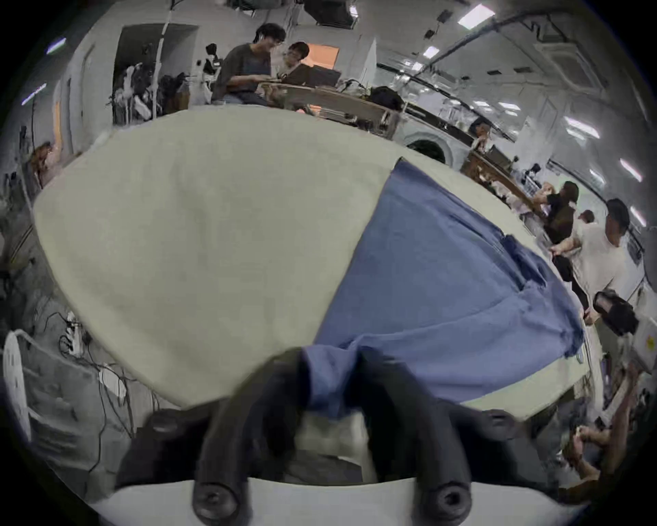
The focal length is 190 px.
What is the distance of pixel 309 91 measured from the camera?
98.4cm

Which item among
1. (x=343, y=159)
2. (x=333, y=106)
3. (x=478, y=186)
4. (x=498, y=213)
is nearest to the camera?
(x=343, y=159)

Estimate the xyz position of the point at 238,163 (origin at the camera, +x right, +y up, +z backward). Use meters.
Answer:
(-0.128, 0.143, -0.235)

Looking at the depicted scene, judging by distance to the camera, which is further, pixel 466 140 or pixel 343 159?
pixel 466 140

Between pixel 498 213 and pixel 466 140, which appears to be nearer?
pixel 498 213

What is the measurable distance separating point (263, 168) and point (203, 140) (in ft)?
0.610

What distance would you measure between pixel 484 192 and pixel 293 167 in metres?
1.072

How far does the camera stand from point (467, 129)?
1.038 m

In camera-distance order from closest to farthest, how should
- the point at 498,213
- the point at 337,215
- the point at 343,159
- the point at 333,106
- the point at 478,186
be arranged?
the point at 337,215, the point at 343,159, the point at 498,213, the point at 478,186, the point at 333,106

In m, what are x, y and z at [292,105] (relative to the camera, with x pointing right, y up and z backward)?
(-0.299, 1.279, -1.228)

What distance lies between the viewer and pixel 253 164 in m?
0.242

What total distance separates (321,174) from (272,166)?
0.073 metres

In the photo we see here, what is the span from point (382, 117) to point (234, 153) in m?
1.323

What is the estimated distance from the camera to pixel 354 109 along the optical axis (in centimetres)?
108.0

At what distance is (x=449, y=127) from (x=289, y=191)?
1.475 meters

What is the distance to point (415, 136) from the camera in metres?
1.113

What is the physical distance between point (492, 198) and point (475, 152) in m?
0.601

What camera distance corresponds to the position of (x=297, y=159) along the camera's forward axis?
11.16 inches

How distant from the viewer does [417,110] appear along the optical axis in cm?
97.6

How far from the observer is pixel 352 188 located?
0.851ft

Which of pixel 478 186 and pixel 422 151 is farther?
pixel 422 151

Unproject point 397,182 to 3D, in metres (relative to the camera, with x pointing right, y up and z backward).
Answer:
(0.120, 0.141, -0.307)

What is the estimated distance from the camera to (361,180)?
28.5cm
